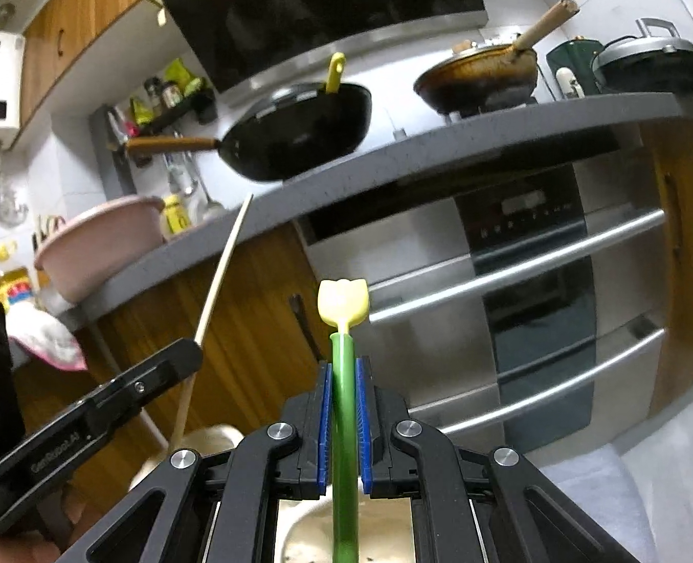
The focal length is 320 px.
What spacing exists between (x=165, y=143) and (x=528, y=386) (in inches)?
28.48

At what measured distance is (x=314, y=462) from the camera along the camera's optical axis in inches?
2.70

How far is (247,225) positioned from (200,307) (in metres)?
0.161

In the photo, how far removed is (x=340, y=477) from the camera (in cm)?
10.0

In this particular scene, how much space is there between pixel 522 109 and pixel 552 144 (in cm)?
9.8

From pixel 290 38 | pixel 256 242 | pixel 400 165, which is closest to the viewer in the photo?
pixel 400 165

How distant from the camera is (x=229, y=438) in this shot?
0.489 feet

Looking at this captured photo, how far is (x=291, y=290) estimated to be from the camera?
1.379 feet

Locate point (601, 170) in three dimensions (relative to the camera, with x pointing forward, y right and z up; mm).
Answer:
(330, 375, 168)

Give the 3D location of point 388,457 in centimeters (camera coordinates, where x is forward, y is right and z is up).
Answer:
(7.2, 1.1, -4.6)

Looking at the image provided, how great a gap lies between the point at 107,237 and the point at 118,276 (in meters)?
0.072

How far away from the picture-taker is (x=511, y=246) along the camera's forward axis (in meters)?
0.376

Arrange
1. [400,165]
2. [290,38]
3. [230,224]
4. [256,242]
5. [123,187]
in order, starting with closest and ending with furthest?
[400,165] → [230,224] → [256,242] → [290,38] → [123,187]

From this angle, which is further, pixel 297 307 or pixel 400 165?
pixel 297 307

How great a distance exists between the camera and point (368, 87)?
843 mm

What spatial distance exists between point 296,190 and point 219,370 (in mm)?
313

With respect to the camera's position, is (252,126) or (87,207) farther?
(87,207)

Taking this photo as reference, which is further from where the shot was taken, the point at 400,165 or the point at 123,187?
the point at 123,187

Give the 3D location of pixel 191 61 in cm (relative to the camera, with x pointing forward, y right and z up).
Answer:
(77.6, -52.1, 74.8)

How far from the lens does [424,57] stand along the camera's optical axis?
796 millimetres

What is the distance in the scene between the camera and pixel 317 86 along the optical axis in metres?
0.498

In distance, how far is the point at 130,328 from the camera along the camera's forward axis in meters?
0.470

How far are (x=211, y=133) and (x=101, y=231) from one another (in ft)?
2.151
